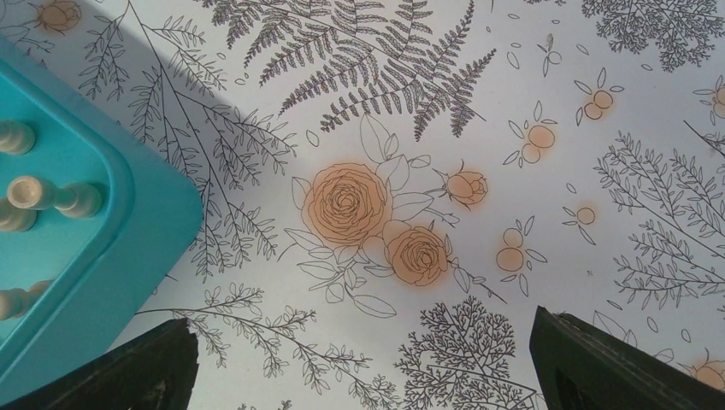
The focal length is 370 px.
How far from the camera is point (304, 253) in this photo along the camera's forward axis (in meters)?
0.17

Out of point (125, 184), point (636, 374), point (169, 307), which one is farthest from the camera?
point (169, 307)

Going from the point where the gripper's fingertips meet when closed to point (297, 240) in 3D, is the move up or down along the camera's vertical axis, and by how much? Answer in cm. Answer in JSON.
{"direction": "up", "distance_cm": 1.9}

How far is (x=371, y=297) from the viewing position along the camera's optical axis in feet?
0.55

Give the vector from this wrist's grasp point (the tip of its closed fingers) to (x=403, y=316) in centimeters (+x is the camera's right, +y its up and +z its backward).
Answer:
(1.6, -1.5, -7.2)

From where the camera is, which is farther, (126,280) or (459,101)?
(459,101)

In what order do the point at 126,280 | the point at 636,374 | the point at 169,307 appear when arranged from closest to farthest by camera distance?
the point at 636,374 → the point at 126,280 → the point at 169,307

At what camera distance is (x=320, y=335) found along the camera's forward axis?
0.544ft

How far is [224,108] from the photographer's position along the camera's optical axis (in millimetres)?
178

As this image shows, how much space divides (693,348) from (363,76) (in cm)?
19.8

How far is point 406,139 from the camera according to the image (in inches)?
6.96

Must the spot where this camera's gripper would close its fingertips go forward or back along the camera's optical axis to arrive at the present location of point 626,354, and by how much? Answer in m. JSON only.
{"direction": "back", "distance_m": 0.027}

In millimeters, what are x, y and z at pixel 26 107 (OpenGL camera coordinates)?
(-162, 49, -175)

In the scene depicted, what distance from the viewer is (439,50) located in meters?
0.18

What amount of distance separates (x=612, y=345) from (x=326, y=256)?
11.8cm

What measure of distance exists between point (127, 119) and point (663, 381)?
0.21m

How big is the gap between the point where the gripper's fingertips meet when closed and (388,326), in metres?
0.07

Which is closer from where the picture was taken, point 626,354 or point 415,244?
point 626,354

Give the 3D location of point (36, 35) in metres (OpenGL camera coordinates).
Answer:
(-0.164, 0.086, -0.182)

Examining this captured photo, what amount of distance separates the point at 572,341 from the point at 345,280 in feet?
0.34

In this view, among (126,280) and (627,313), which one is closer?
(126,280)

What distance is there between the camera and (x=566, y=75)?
18.1 centimetres

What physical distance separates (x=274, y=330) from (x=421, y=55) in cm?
14.9

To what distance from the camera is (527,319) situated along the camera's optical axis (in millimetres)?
167

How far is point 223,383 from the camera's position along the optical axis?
0.535 ft

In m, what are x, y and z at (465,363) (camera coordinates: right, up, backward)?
(0.046, -0.070, -0.165)

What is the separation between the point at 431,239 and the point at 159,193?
114 millimetres
